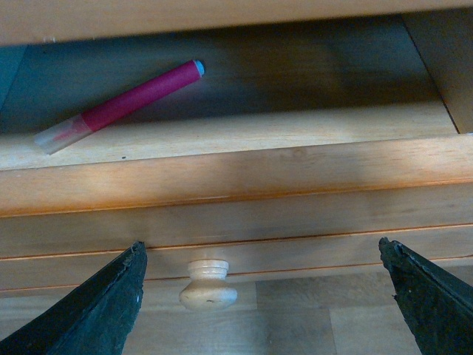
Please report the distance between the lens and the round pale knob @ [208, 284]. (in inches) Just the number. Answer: 5
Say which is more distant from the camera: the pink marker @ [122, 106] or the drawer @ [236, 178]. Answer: pink marker
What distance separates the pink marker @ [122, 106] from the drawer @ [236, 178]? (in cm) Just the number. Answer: 16
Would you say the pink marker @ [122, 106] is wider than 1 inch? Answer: no
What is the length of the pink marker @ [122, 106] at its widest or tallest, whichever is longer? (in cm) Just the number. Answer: 13
